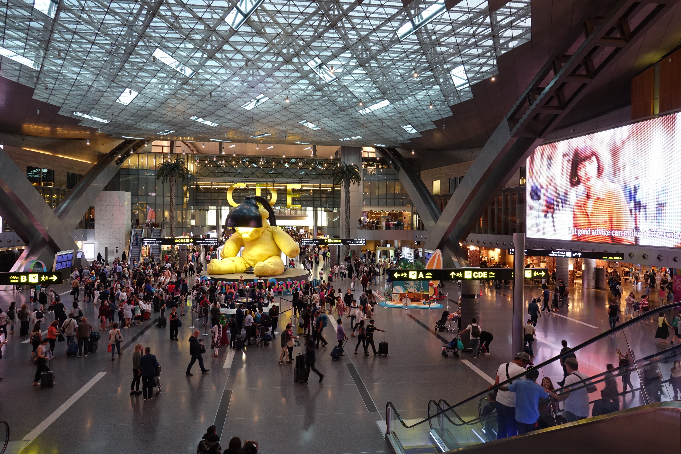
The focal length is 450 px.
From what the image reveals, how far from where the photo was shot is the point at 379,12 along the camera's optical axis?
47.3ft

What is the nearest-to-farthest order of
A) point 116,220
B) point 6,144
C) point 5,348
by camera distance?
point 5,348, point 6,144, point 116,220

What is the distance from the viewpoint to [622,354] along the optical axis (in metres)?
4.46

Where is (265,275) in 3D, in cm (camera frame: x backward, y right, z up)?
(-2491, -408, -263)

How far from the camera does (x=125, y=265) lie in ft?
101

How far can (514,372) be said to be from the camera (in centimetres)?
697

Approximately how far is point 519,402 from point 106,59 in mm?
19104

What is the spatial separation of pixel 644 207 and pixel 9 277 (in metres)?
22.1

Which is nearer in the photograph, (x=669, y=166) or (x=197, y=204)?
(x=669, y=166)

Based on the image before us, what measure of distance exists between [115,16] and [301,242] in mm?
27832

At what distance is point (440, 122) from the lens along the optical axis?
27.4m

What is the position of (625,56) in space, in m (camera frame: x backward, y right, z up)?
(-16.23, 10.16, 6.08)

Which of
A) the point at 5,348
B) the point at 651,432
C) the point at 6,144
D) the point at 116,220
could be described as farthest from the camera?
the point at 116,220

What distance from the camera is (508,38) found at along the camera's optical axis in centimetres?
1488

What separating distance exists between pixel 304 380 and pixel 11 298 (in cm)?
1913

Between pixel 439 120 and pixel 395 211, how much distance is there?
22749 millimetres

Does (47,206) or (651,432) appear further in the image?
(47,206)

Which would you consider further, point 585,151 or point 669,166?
point 585,151

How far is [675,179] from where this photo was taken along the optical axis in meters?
16.7

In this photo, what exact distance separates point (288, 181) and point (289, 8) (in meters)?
44.0

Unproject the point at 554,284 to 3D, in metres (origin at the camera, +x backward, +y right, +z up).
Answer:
(-29.55, 13.90, -3.76)

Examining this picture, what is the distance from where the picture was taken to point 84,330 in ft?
42.2

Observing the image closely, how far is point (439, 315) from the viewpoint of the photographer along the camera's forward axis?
65.0ft
